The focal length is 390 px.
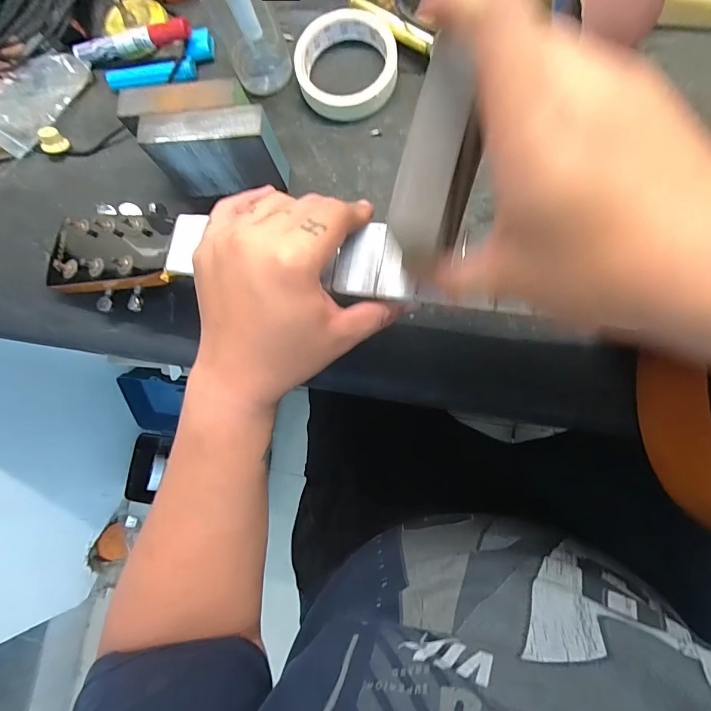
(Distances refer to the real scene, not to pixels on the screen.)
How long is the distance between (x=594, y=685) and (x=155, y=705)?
0.244m

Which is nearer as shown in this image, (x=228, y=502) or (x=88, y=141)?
(x=228, y=502)

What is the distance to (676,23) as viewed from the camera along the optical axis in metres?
0.331

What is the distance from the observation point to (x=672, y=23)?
1.088 feet

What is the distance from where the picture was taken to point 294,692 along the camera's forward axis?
21.1 centimetres

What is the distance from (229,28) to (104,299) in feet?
0.848

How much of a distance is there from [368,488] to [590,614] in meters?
0.340

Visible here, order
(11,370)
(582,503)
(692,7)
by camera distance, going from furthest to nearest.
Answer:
(11,370) > (582,503) > (692,7)

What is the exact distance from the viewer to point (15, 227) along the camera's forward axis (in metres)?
0.429

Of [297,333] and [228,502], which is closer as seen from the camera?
[297,333]

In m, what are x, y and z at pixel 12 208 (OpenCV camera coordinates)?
(-0.351, -0.150, 0.421)

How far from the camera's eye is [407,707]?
7.42 inches

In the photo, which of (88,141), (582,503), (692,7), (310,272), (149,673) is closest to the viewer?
(310,272)

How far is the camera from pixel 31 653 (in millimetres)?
949

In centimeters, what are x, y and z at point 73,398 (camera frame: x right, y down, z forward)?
(-66.4, 10.4, 93.9)

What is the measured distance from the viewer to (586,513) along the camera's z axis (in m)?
0.459

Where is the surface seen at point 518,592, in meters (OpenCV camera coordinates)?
(0.123, 0.177, 0.275)

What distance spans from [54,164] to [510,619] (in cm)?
57.7

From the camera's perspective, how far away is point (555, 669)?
0.698 feet

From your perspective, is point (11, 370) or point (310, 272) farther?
point (11, 370)

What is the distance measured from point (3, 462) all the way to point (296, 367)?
95.6 cm

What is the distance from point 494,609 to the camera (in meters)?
0.269

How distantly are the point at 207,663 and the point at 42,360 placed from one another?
33.09 inches
